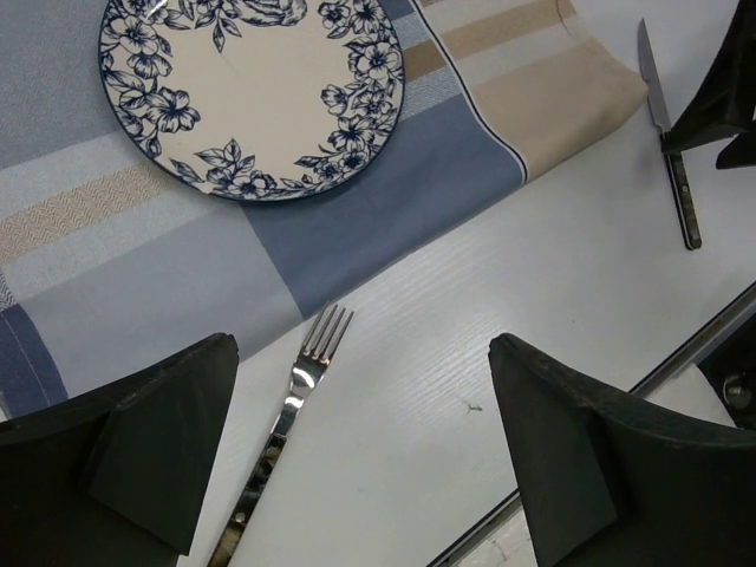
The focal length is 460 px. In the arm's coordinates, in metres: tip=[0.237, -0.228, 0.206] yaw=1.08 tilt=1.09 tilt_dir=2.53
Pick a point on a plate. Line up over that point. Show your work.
Plate: pixel (255, 99)
Where the gripper would land: (315, 361)
Offset right in the picture ≈ -0.049 m
Offset up in the picture ≈ 0.194 m
Picture right, in the arm's axes = (cos(yaw), sin(yaw)) = (cos(1.08), sin(1.08)) = (0.471, 0.882)
Picture up, in the arm's axes = (-sin(yaw), cos(yaw)) = (-0.882, 0.471)
Move = offset right · picture right + offset up · picture up = -0.049 · (0.471, 0.882) + 0.194 · (-0.882, 0.471) = (-0.194, 0.048) m
Goal = tip + move = (0.237, -0.228) + (-0.194, 0.048) = (0.043, -0.180) m
Distance to move = √((-0.194)² + 0.048²) = 0.200 m
Lined up before the move (within 0.02 m)? 0.200 ≥ 0.02, so no
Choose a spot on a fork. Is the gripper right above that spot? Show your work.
Fork: pixel (326, 331)
Where the gripper would land: (315, 361)
Offset right in the picture ≈ 0.008 m
Offset up in the picture ≈ 0.023 m
Picture right, in the arm's axes = (cos(yaw), sin(yaw)) = (cos(1.08), sin(1.08)) = (0.471, 0.882)
Picture up, in the arm's axes = (-sin(yaw), cos(yaw)) = (-0.882, 0.471)
Move = offset right · picture right + offset up · picture up = 0.008 · (0.471, 0.882) + 0.023 · (-0.882, 0.471) = (-0.017, 0.018) m
Goal = tip + move = (0.237, -0.228) + (-0.017, 0.018) = (0.220, -0.210) m
Distance to move = √((-0.017)² + 0.018²) = 0.025 m
Lined up (within 0.02 m)? 0.025 ≥ 0.02, so no
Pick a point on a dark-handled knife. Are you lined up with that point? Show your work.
Dark-handled knife: pixel (659, 117)
Where the gripper would land: (315, 361)
Offset right in the picture ≈ 0.324 m
Offset up in the picture ≈ 0.231 m
Picture right, in the arm's axes = (cos(yaw), sin(yaw)) = (cos(1.08), sin(1.08)) = (0.471, 0.882)
Picture up, in the arm's axes = (-sin(yaw), cos(yaw)) = (-0.882, 0.471)
Move = offset right · picture right + offset up · picture up = 0.324 · (0.471, 0.882) + 0.231 · (-0.882, 0.471) = (-0.051, 0.395) m
Goal = tip + move = (0.237, -0.228) + (-0.051, 0.395) = (0.186, 0.167) m
Distance to move = √((-0.051)² + 0.395²) = 0.398 m
Lined up (within 0.02 m)? 0.398 ≥ 0.02, so no
